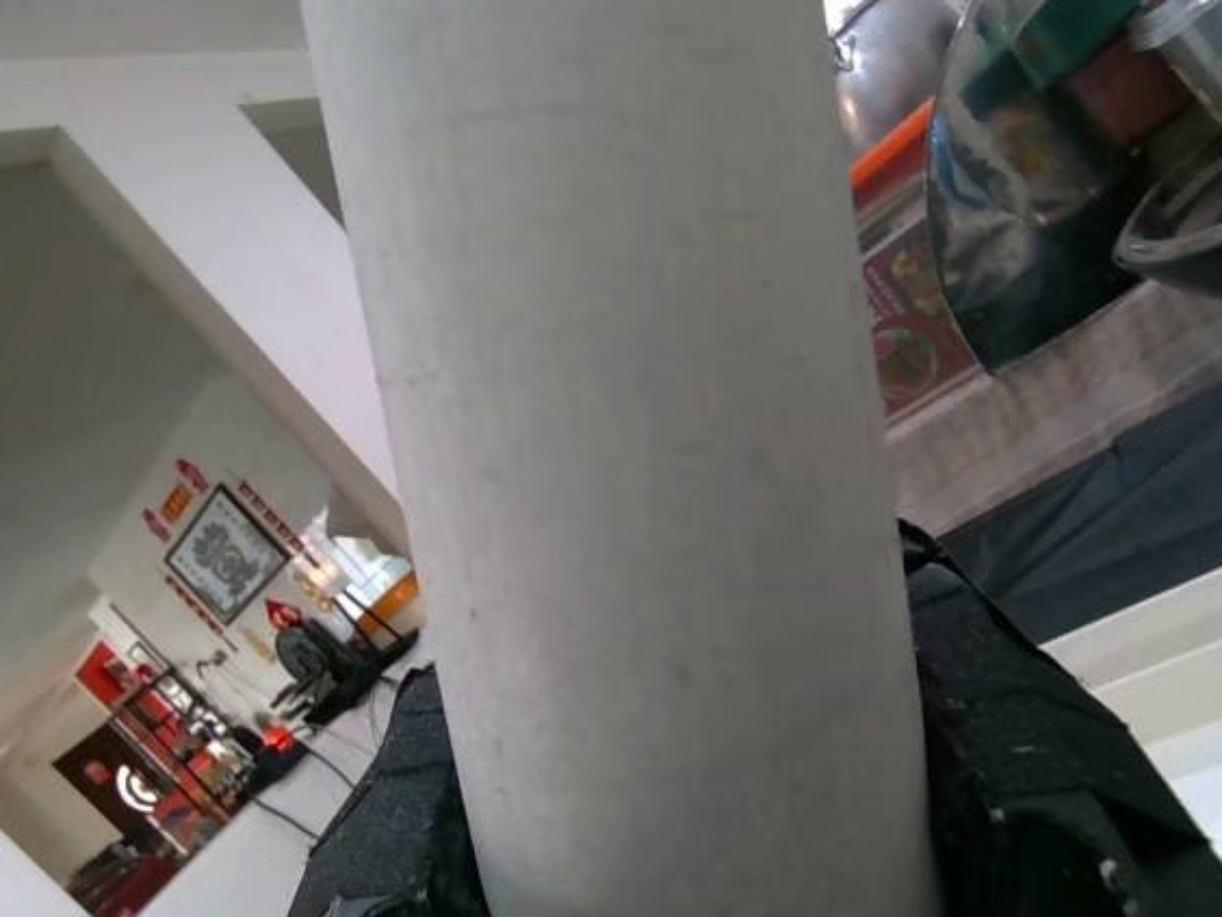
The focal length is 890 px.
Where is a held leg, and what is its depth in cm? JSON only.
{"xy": [651, 543], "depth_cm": 5.4}
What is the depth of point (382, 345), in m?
0.062
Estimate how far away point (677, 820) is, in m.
0.056
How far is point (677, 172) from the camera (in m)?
0.054
